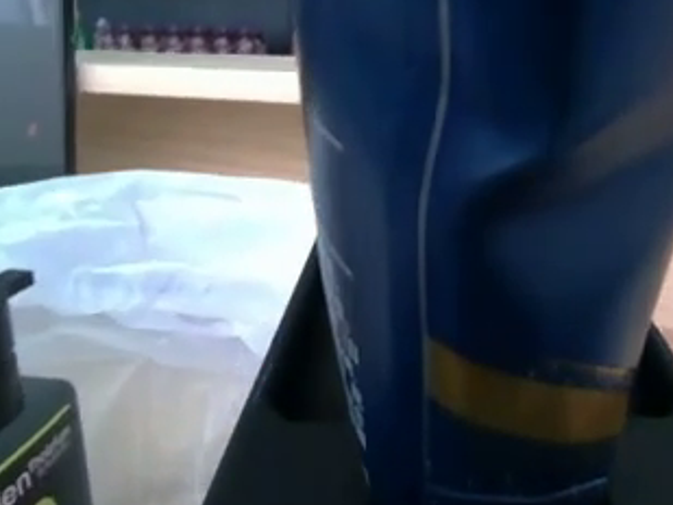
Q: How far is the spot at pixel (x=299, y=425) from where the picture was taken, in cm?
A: Maybe 8.1 centimeters.
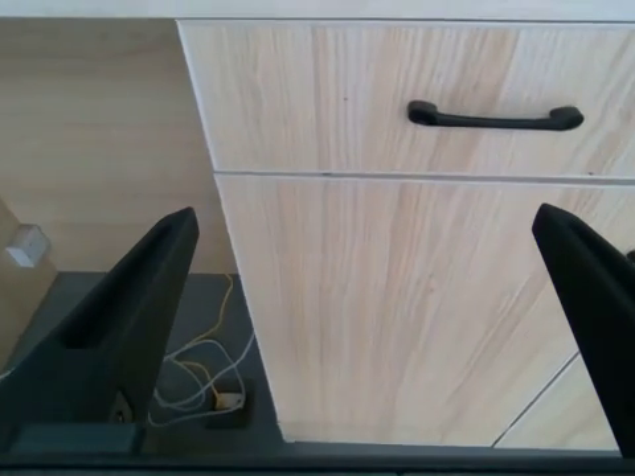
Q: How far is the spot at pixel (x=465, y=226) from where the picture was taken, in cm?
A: Maybe 45.1 centimeters.
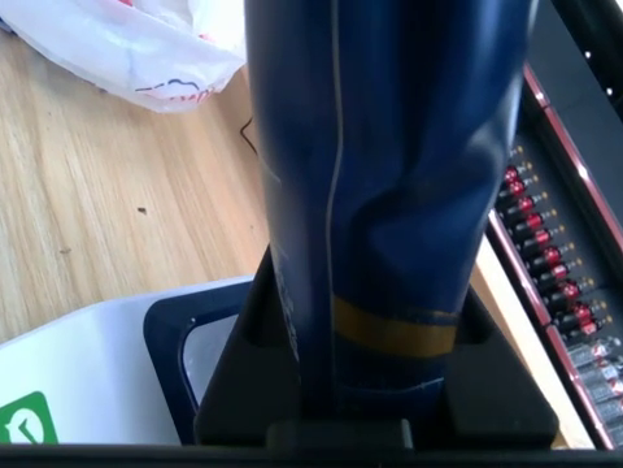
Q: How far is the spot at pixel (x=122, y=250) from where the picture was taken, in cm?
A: Maybe 22.5 centimeters.
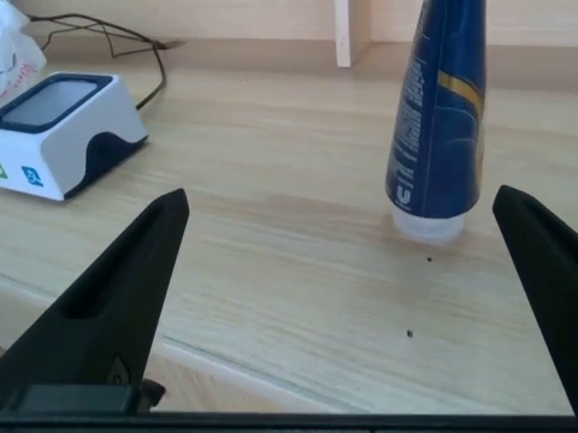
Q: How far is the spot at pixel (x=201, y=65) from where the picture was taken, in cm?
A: Maybe 57.6 centimeters.
